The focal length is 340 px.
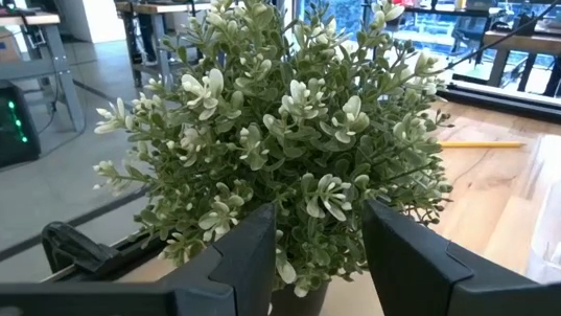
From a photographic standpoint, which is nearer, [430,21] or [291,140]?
[291,140]

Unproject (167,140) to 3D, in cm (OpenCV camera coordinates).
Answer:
(-6.2, -0.9, 18.7)

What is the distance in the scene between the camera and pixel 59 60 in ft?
7.587

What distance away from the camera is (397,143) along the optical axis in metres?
0.142

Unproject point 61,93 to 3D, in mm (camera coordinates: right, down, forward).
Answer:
(-1605, -470, 2482)

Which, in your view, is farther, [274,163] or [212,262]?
[274,163]

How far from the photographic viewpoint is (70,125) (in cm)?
259.3

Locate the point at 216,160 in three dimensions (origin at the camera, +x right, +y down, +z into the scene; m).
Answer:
(-0.030, 0.001, 0.160)

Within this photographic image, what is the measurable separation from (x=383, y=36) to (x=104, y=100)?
3.139 metres

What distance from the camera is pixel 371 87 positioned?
0.154 m

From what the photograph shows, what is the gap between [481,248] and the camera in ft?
1.058

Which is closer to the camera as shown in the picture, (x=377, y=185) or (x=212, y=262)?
(x=212, y=262)

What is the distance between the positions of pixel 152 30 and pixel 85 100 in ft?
2.767

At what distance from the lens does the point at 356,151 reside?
6.18 inches

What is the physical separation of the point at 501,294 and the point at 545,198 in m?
0.456

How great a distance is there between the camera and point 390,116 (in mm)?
148

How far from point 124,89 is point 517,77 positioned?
3123 mm

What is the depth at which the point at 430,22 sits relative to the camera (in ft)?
12.365

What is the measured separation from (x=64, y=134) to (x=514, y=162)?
8.985ft

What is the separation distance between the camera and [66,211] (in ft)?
5.465

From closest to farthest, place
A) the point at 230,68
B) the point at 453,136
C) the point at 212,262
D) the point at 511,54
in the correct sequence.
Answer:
the point at 212,262, the point at 230,68, the point at 453,136, the point at 511,54

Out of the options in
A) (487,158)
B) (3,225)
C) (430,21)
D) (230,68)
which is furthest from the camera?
(430,21)

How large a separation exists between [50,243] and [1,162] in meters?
2.298
